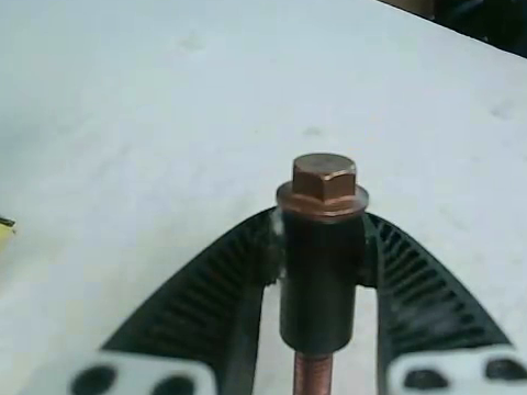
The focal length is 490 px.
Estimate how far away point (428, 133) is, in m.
0.330
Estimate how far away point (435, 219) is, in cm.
27.3
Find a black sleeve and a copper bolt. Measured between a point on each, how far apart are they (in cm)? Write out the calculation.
Black sleeve: at (322, 284), depth: about 12.0 cm
Copper bolt: at (324, 181), depth: about 11.5 cm
Difference in the image plane: about 2.5 cm
Depth difference = 12.0 - 11.5 = 0.5 cm
Distance = sqrt(difference in the image plane^2 + depth difference^2) = sqrt(2.5^2 + 0.5^2) = 2.5 cm
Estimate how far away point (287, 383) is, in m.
0.199
